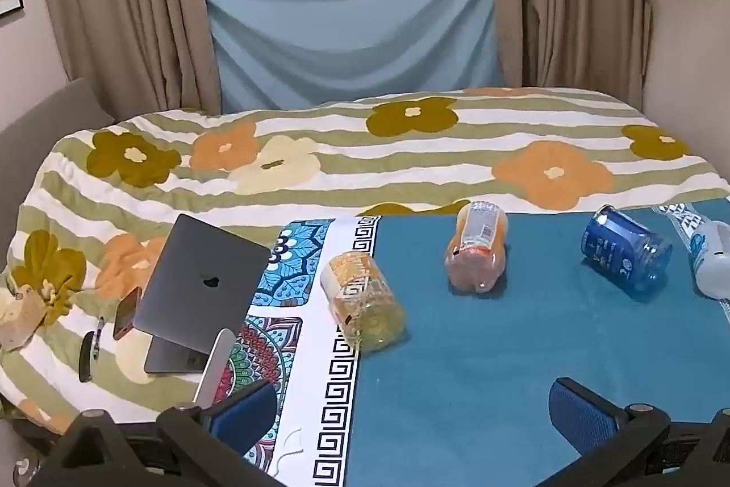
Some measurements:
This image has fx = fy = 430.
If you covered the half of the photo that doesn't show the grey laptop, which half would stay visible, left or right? Left
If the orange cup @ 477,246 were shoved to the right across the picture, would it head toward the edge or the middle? The edge
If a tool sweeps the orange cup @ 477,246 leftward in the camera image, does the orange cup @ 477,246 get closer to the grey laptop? Yes
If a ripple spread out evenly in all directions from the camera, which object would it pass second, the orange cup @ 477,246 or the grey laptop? The grey laptop
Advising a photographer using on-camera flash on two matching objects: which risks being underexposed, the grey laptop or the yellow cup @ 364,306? The grey laptop
